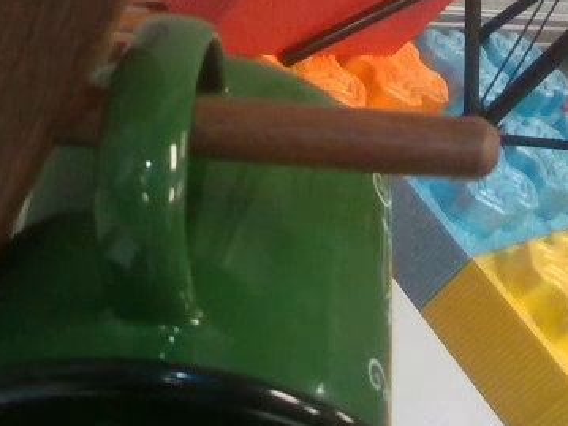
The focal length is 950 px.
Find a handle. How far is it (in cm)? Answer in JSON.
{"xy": [171, 62], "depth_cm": 14.0}
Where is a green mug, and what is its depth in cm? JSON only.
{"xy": [182, 328], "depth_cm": 14.4}
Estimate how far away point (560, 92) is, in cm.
119.4
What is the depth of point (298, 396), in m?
0.144
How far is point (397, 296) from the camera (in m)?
0.627
